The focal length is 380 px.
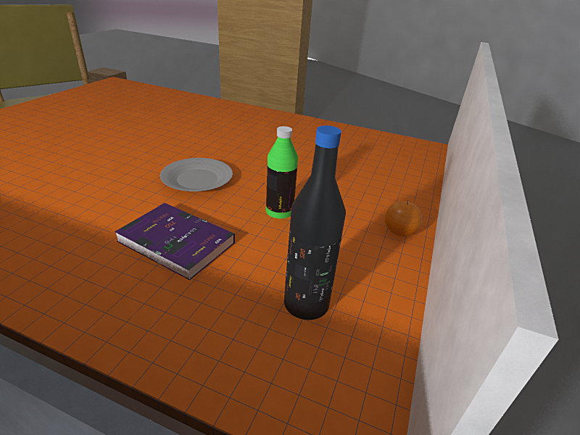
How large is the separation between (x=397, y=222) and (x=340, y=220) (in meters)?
0.301

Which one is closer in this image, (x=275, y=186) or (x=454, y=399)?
(x=454, y=399)

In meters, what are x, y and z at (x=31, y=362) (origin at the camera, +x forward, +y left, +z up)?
(0.294, 0.202, -0.113)

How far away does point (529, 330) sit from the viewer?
207mm

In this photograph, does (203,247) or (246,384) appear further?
(203,247)

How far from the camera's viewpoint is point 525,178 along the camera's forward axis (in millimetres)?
2484

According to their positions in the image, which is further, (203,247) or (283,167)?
(283,167)

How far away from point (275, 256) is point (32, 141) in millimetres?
828

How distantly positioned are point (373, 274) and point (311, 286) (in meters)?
0.187

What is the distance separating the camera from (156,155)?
3.398 ft

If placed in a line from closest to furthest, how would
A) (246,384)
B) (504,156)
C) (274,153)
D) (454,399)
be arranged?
1. (454,399)
2. (504,156)
3. (246,384)
4. (274,153)

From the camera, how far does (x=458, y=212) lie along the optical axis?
1.836 feet

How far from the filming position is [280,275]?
0.675 metres

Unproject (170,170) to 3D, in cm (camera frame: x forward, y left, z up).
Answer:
(94.3, 30.1, 11.9)

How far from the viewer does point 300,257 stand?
53.1 centimetres

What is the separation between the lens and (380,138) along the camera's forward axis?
124.3 cm

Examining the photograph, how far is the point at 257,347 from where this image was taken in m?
0.548

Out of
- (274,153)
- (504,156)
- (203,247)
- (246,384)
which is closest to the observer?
(504,156)

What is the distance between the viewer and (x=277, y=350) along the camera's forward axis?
54.6 centimetres

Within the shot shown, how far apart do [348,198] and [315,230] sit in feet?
1.431

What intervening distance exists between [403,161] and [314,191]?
70.7 cm

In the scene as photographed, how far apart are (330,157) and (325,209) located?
6.9 cm

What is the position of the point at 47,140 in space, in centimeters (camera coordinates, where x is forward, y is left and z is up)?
(106.9, 69.0, 22.0)
